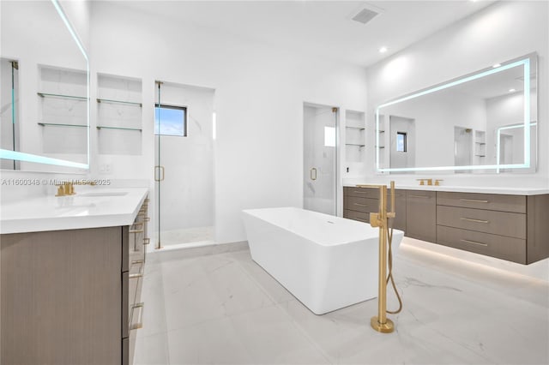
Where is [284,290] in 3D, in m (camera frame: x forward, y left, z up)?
(2.20, -0.08, -0.92)

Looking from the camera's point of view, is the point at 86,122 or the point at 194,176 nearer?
the point at 86,122

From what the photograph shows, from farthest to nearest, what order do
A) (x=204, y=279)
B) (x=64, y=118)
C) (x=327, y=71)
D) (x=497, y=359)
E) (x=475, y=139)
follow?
(x=327, y=71)
(x=475, y=139)
(x=204, y=279)
(x=64, y=118)
(x=497, y=359)

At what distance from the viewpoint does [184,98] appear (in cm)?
404

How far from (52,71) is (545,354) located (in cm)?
346

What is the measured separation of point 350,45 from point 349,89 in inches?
28.0

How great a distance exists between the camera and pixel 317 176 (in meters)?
4.14

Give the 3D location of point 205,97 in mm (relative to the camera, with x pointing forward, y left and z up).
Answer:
(3596, 966, 1194)

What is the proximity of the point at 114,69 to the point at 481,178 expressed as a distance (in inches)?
167

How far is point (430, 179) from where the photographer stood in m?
3.35

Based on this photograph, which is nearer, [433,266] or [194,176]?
[433,266]

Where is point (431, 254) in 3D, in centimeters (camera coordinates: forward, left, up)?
(315, -192, -89)

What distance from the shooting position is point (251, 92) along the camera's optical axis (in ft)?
11.3

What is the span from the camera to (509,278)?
2453 mm

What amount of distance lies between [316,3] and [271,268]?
287cm

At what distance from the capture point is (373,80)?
14.1 feet

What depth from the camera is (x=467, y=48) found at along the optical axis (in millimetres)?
3039

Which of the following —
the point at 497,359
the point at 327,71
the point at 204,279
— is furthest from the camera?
the point at 327,71

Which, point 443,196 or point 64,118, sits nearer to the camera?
point 64,118

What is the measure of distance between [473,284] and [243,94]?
322cm

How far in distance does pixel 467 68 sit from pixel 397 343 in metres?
3.20

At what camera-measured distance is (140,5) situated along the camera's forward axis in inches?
111

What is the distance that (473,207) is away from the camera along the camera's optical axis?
2539 mm
